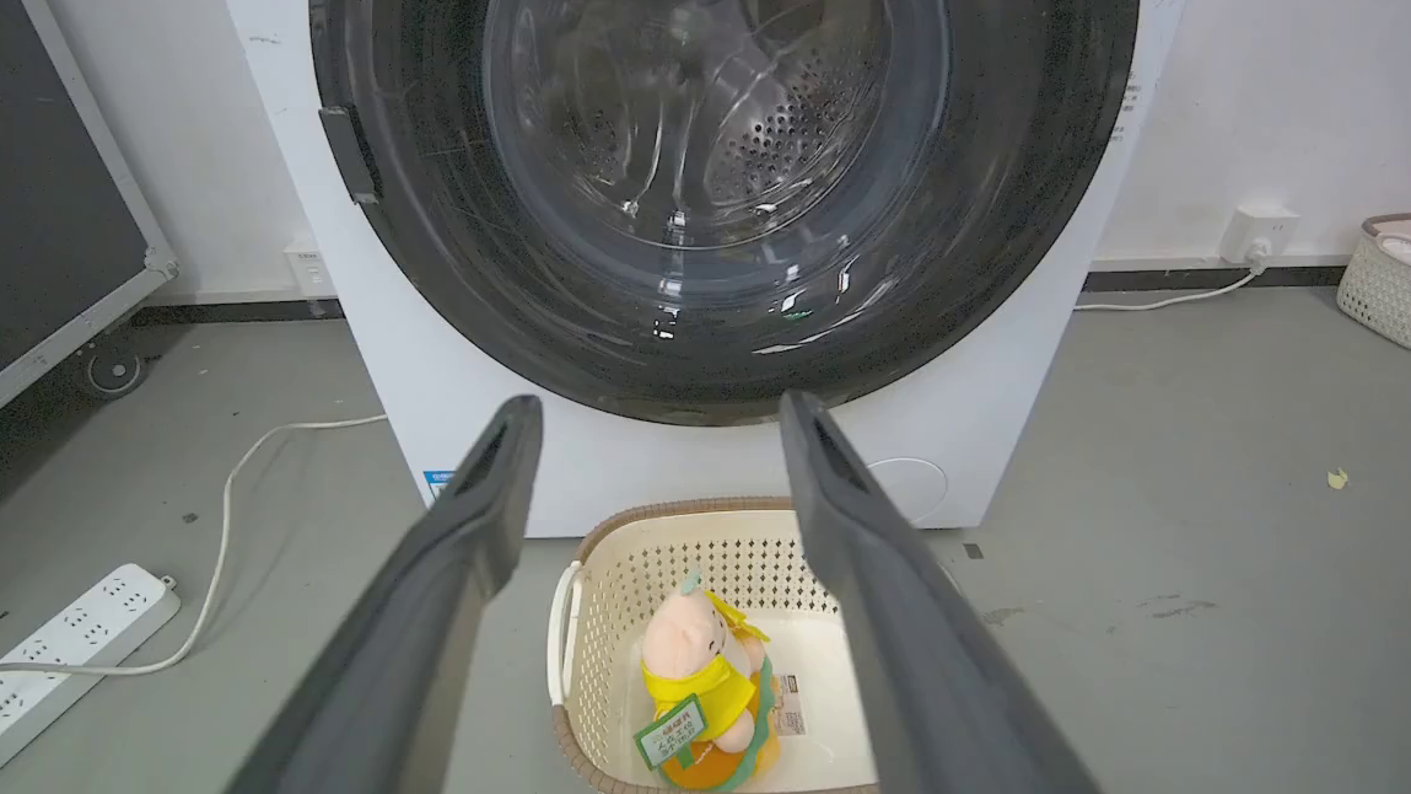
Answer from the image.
Can you tell how far the wall socket at pixel <1263, 224> is from the camera?
96.5 cm
What width must the gripper clear to close on the wall socket at pixel <1263, 224>?
10.7 cm
Estimate depth: the white washing machine at pixel <706, 178>.
47.4 cm
